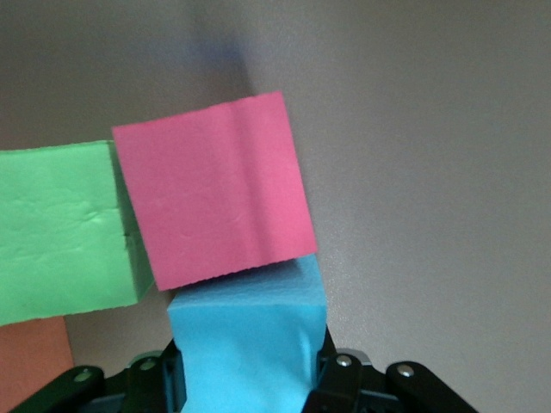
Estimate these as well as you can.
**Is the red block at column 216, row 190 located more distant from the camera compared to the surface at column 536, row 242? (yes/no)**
no

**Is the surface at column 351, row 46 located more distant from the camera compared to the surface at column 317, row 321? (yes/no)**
yes

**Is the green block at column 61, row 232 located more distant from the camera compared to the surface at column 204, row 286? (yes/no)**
no

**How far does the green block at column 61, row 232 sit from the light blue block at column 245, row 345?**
74 millimetres

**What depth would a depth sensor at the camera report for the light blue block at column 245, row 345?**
121 millimetres

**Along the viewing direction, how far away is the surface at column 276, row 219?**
114 millimetres

